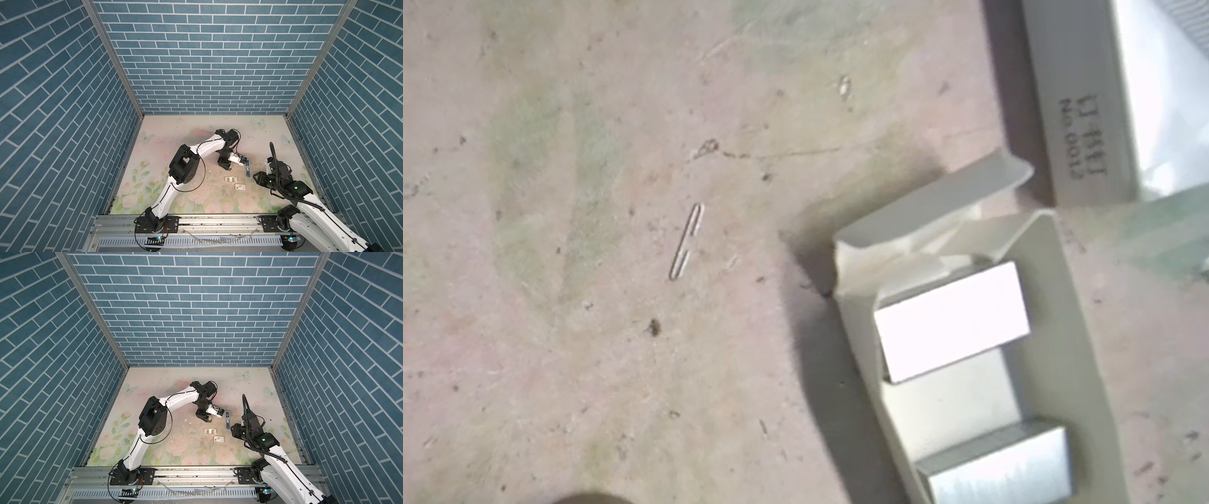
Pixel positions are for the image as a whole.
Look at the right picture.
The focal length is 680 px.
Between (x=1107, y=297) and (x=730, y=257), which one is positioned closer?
(x=730, y=257)

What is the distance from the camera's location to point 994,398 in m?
0.134

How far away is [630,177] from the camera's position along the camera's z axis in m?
0.110

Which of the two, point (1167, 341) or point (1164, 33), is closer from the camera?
point (1164, 33)

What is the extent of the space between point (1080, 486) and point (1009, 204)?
0.049 meters

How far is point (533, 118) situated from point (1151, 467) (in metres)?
0.127

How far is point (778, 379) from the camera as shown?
0.120 meters

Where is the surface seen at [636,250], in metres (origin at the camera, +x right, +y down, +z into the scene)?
(-0.028, 0.000, 0.111)

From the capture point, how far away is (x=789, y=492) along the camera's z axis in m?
0.122

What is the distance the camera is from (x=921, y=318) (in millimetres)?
122

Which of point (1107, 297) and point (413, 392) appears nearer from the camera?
point (413, 392)

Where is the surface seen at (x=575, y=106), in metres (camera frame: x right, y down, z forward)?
(-0.037, -0.022, 0.106)

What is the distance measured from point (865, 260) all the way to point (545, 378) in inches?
2.17

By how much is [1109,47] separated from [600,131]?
0.076 metres

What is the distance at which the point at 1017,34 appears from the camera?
132 mm

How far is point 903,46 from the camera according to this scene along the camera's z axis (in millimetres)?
125

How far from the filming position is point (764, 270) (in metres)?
0.119
